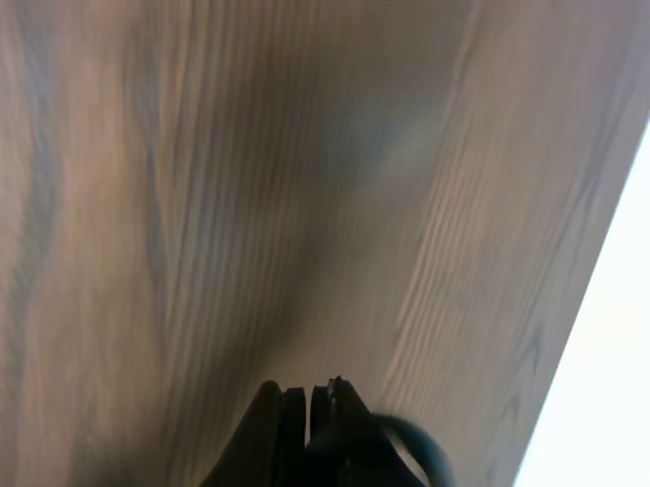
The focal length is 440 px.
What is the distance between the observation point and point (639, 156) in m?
0.520

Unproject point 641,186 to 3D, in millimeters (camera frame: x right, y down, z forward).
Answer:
(362, -66, 521)

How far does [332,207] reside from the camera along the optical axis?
269 mm

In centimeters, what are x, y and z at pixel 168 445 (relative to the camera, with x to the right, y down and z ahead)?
(-9.1, 11.8, 25.0)

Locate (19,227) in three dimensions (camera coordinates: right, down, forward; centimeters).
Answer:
(-12.4, -0.6, 17.0)

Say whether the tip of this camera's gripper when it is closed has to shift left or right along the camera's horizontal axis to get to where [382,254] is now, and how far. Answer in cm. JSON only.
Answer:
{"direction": "right", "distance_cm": 4.6}

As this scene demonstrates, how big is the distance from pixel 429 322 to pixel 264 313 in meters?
0.171

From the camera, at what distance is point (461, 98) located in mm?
311

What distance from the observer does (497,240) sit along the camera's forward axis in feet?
1.320

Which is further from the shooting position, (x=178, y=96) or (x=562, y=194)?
(x=562, y=194)

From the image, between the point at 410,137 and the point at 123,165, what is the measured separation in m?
0.181

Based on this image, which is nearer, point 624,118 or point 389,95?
point 389,95

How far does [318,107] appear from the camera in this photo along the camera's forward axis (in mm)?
240

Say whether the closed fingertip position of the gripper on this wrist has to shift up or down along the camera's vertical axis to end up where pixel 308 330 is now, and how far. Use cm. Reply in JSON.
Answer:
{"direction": "down", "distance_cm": 2.4}

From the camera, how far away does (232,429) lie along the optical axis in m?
0.277

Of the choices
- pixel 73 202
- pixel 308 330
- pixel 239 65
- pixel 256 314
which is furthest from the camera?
pixel 308 330

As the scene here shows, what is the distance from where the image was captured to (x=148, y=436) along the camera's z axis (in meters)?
0.240

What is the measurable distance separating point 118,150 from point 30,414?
13.0cm

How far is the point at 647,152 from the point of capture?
1.684 ft

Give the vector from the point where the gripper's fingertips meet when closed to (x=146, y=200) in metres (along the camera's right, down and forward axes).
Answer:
(-0.076, -0.054, 0.104)

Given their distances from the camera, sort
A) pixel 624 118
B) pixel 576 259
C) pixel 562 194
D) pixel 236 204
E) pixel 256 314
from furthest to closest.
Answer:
pixel 576 259
pixel 624 118
pixel 562 194
pixel 256 314
pixel 236 204

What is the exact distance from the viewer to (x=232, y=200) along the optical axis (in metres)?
0.226

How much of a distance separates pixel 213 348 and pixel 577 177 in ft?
1.325

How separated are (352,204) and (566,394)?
491 millimetres

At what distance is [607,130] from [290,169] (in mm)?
387

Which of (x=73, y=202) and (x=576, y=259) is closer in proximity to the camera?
(x=73, y=202)

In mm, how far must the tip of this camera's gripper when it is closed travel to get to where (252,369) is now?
186
